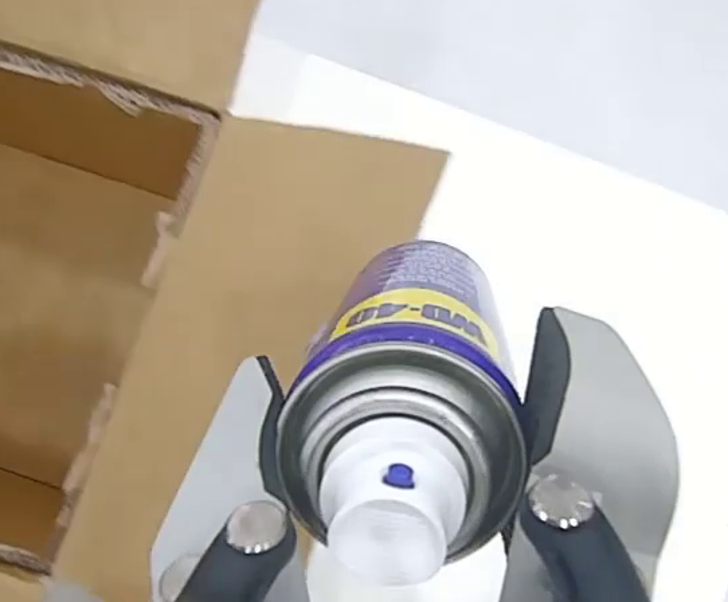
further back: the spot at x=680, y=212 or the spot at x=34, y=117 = the spot at x=680, y=212
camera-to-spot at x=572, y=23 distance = 1198 millimeters
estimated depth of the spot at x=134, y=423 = 302 millimeters
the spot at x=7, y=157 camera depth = 500 millimeters
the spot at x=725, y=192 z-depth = 1104 millimeters
